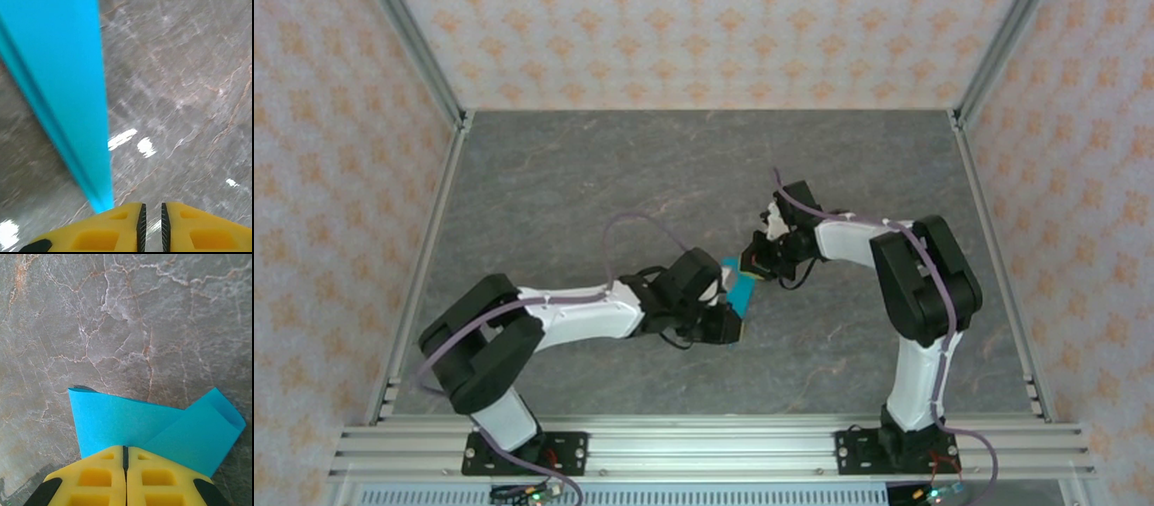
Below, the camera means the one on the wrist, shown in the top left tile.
How far in the gripper's pointing direction does the folded paper at x=56, y=59 lie beyond the fingertips? Answer: 0.031 m.
Left or right of the claw is the folded paper at x=56, y=59? Answer: Left.
What is the vertical displacement of the folded paper at x=56, y=59 from the gripper axis in the end effector's frame? Answer: 0.049 m up.
